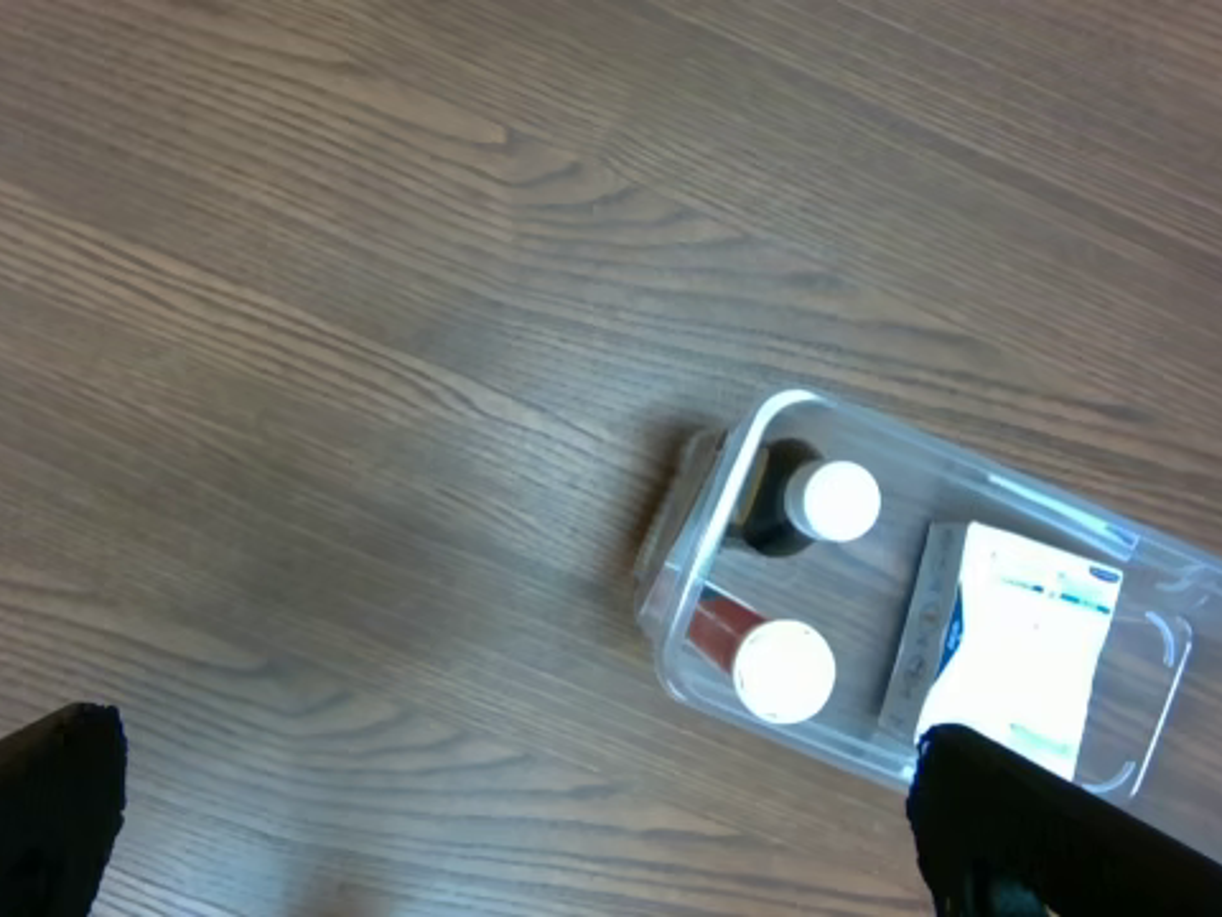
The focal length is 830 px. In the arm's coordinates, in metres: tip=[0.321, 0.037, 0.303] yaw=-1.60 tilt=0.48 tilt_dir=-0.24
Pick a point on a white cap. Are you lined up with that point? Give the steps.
White cap: at (785, 658)
Spot straight below the gripper: (442, 538)
Offset right in the image ≈ 0.110 m
Offset up in the image ≈ -0.029 m
Image right, in the arm's axes = (cos(yaw), sin(yaw)) = (cos(-1.60), sin(-1.60)) = (-0.029, -1.000)
Image up, in the arm's axes = (-sin(yaw), cos(yaw)) = (1.000, -0.029)
Move = offset right × image right + offset up × image up = 0.110 × (-0.029, -1.000) + (-0.029) × (1.000, -0.029) = (-0.032, -0.109) m
Target = tip + move = (0.321, 0.037) + (-0.032, -0.109) = (0.289, -0.072) m
Distance to move = √((-0.032)² + (-0.109)²) = 0.114 m
Lined up (within 0.02 m)? 0.114 ≥ 0.02, so no
